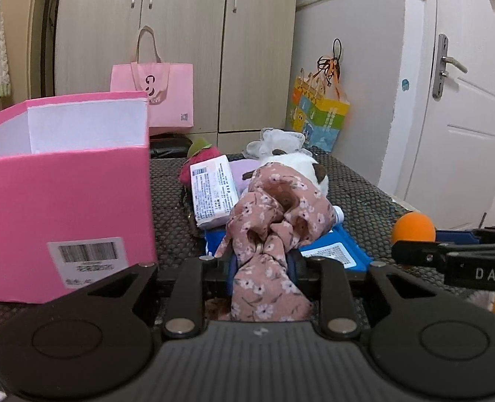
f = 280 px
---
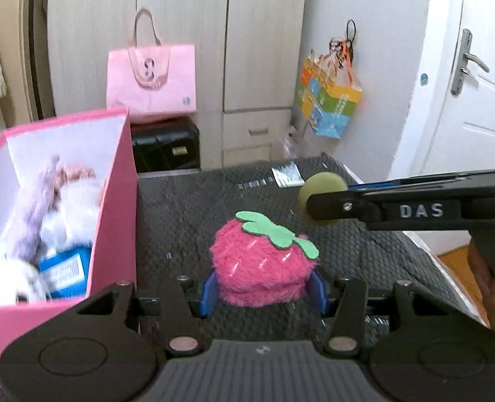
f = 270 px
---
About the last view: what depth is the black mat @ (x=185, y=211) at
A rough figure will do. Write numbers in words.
Thirty-three centimetres
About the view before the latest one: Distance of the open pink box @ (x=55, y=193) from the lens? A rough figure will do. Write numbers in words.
Thirteen centimetres
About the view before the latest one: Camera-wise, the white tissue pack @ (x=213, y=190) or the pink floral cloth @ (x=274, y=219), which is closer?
The pink floral cloth
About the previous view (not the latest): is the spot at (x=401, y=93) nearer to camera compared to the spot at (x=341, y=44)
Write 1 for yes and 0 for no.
1
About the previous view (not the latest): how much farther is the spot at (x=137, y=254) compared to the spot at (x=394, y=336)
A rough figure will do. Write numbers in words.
Eleven centimetres
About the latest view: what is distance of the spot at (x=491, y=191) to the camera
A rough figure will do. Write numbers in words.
Eight centimetres
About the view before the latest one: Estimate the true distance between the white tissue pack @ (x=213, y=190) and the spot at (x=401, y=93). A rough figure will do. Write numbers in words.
Seventy centimetres
